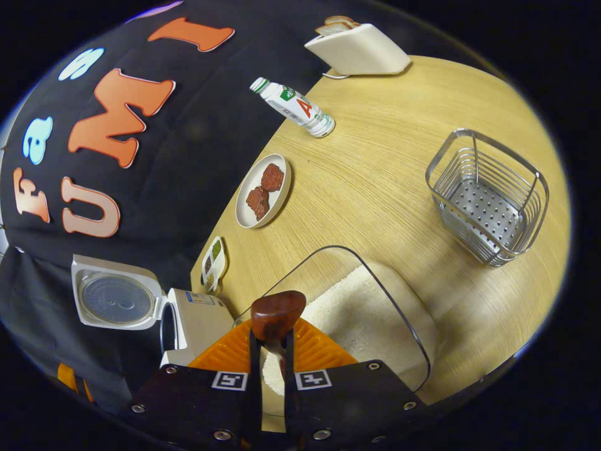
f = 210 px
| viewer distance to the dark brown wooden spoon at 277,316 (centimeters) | 9.2 |
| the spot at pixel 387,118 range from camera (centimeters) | 28.8 |
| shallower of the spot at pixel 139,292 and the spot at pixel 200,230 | spot at pixel 139,292 |
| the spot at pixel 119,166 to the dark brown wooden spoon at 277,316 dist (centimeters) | 75.4 |
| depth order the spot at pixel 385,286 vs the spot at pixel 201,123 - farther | spot at pixel 201,123 |
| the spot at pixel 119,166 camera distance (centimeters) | 44.7 |
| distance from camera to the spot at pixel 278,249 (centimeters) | 39.0 |
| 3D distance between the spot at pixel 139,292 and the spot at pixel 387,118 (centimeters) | 66.3 |
